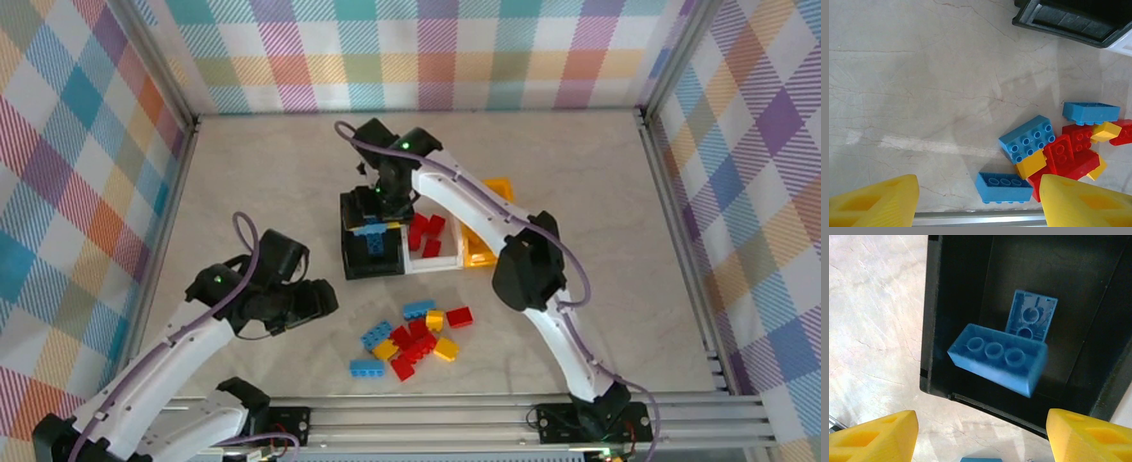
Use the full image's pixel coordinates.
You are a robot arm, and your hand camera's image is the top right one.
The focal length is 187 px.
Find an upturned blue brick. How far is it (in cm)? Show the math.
Location: (1003, 186)
Edge pixels: (976, 187), (1032, 187)
Size in pixels = 1032 − 976 = 56 px
Physical size ≈ 6.7 cm
Distance = focal length × physical size / size in pixels = 187 × 6.7 / 56 = 22.4 cm
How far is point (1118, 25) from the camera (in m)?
0.19
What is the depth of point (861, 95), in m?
0.17
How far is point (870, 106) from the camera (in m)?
0.18
